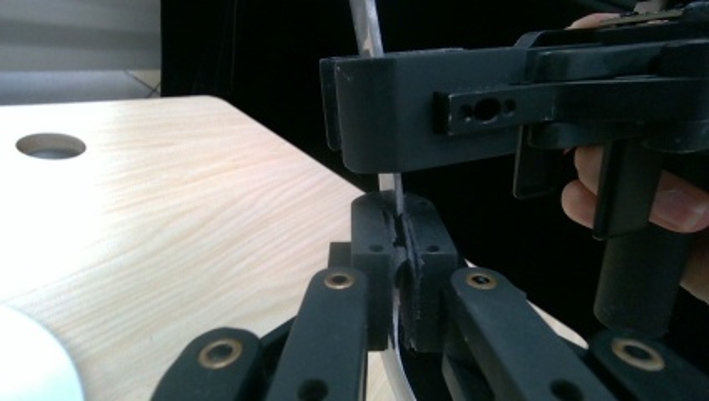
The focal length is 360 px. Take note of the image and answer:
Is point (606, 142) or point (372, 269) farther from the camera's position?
point (372, 269)

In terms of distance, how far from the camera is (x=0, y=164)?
11.72 inches

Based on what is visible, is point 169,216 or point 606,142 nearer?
point 606,142

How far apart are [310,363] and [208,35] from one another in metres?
1.36

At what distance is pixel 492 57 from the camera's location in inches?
2.41

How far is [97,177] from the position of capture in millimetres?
326

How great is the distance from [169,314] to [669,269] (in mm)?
261

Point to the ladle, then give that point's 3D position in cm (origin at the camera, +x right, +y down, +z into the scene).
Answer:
(400, 214), at (1.4, 0.4, 10.9)

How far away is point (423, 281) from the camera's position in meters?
0.09

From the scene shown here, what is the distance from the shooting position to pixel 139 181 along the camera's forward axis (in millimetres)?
341

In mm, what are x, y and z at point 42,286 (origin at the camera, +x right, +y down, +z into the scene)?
(-197, 54, 228)

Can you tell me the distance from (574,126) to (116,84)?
76.70 inches

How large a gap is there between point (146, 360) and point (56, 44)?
1489 mm

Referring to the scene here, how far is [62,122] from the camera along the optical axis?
14.75 inches

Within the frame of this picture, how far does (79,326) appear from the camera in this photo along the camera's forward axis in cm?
21.5

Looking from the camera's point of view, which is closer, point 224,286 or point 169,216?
point 224,286

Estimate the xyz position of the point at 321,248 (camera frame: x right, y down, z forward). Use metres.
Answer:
(-0.032, 0.046, 0.355)

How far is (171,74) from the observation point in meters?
1.20
